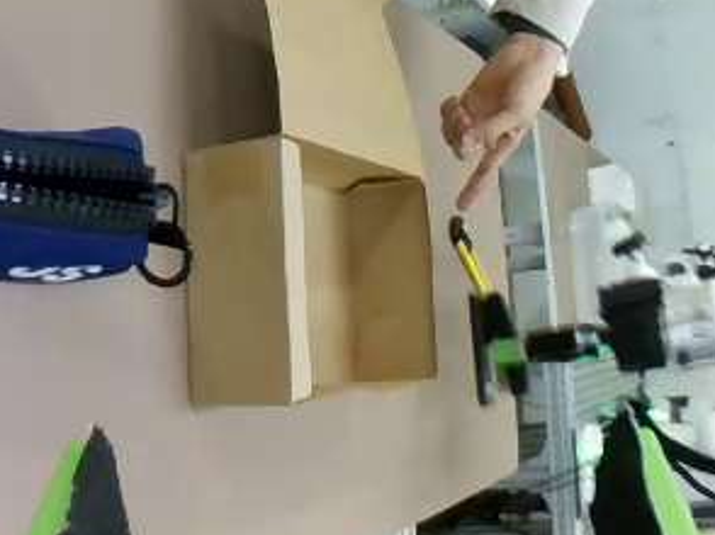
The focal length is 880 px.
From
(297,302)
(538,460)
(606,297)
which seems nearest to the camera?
(297,302)

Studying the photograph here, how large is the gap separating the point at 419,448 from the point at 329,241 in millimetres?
272

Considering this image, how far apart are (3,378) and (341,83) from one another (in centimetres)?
35.3

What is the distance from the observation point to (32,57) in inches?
19.70

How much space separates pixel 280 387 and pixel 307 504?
0.655 ft

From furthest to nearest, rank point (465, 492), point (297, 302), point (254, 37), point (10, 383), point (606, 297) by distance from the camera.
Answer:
point (465, 492) → point (606, 297) → point (254, 37) → point (297, 302) → point (10, 383)

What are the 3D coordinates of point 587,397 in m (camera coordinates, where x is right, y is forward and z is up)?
(0.574, 2.142, -0.330)

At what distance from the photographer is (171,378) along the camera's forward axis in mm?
596

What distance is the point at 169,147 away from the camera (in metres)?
0.612

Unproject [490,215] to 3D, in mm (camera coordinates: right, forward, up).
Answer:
(182, 1195, 70)

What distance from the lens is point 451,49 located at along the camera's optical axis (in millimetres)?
1138

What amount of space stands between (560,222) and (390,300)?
1353 mm

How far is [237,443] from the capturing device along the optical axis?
65.2 cm

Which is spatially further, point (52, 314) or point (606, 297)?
point (606, 297)

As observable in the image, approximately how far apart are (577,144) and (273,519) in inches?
70.92

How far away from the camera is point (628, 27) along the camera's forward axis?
131.58 inches

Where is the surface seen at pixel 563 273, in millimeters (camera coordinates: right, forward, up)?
(488, 2056, -19)

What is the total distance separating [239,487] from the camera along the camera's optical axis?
65.1 cm

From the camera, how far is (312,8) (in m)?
0.662

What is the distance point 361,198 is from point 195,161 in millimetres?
236

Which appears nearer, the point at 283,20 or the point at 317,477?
the point at 283,20

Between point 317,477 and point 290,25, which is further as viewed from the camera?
point 317,477

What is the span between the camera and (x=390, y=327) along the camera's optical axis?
80.4 centimetres
